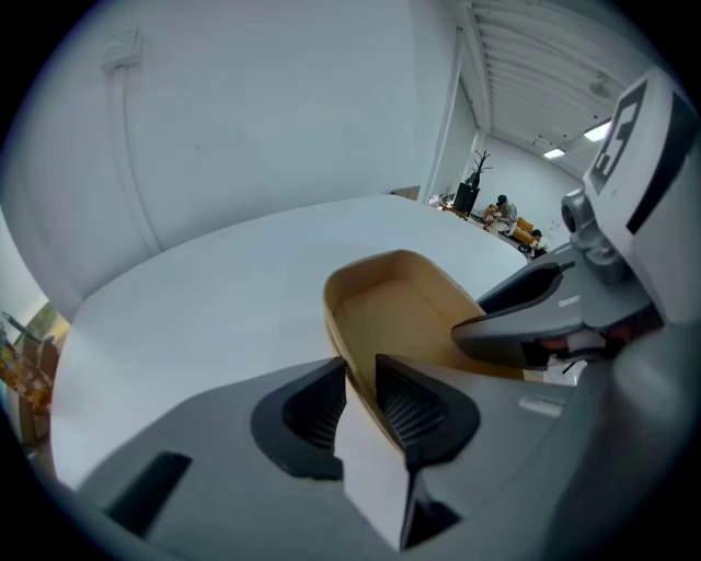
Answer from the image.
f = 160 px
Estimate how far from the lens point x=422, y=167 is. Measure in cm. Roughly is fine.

108

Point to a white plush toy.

not in this picture

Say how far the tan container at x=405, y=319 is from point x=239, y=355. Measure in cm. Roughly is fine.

18

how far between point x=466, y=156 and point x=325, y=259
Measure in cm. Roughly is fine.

423

